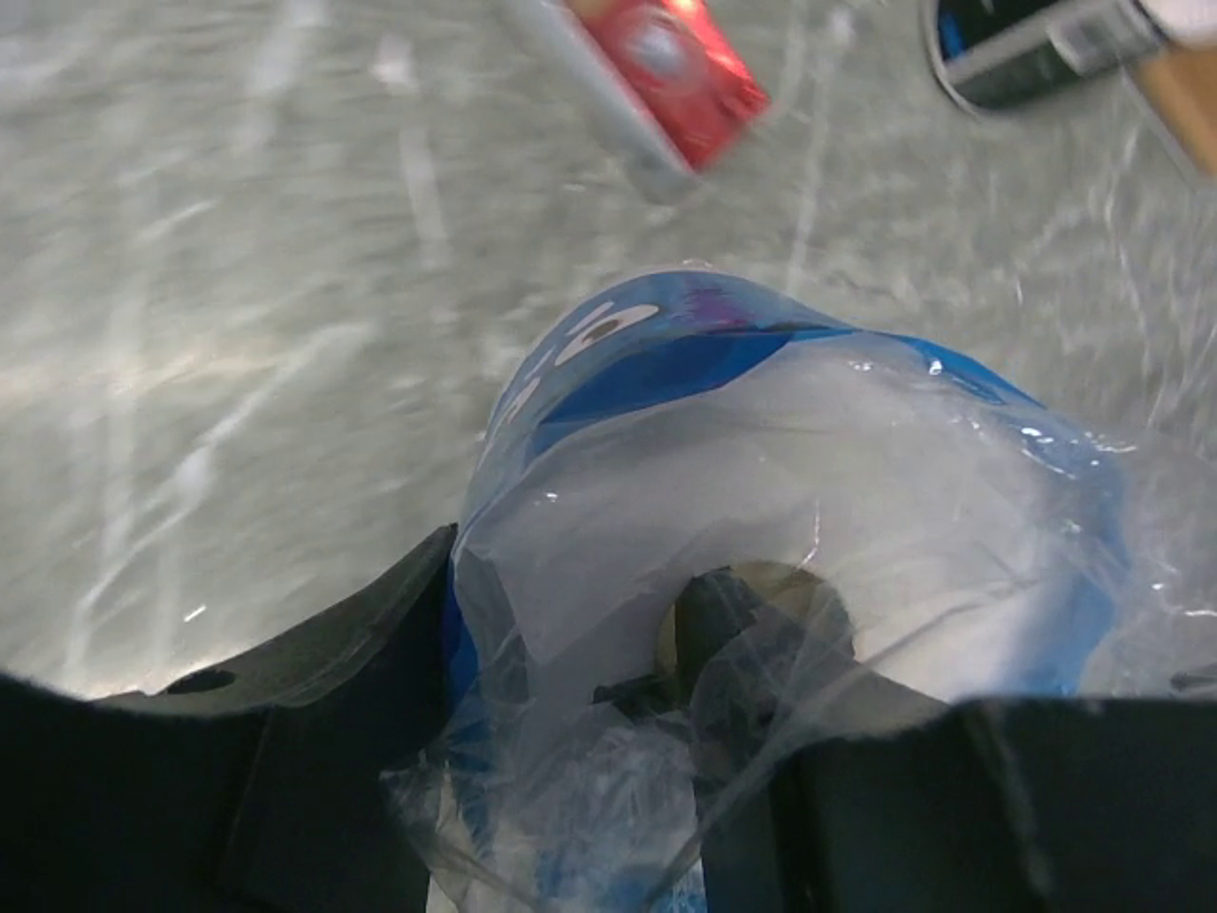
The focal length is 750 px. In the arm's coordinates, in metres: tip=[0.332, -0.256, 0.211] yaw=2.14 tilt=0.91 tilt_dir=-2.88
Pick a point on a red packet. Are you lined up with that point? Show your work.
Red packet: at (666, 46)
Where the gripper would land, going straight down: (437, 485)
Error right in the image ≈ 0.087 m
Error up in the image ≈ 0.189 m
Image right, in the arm's axes = (cos(yaw), sin(yaw)) = (cos(2.14), sin(2.14)) = (-0.539, 0.842)
Image up, in the arm's axes = (-sin(yaw), cos(yaw)) = (-0.842, -0.539)
Move = error right · image right + error up · image up = 0.087 · (-0.539, 0.842) + 0.189 · (-0.842, -0.539) = (-0.206, -0.029) m
Target = tip + move = (0.332, -0.256) + (-0.206, -0.029) = (0.126, -0.285) m
Length of the move = √((-0.206)² + (-0.029)²) = 0.208 m
Lined up (within 0.02 m)? 0.208 ≥ 0.02, so no
